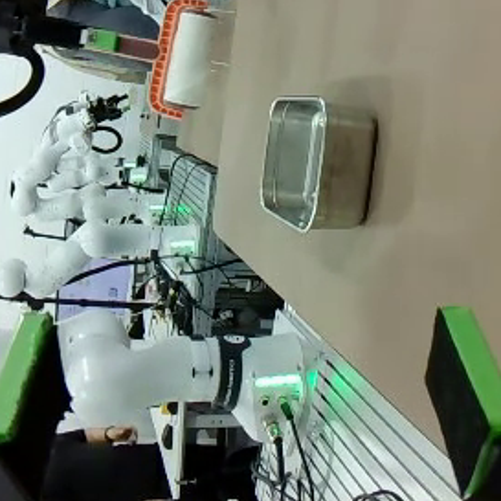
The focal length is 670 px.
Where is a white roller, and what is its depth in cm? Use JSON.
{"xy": [188, 76], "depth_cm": 71.8}
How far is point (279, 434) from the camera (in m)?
1.037
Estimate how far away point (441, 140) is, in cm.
50.2
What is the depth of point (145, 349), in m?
1.007
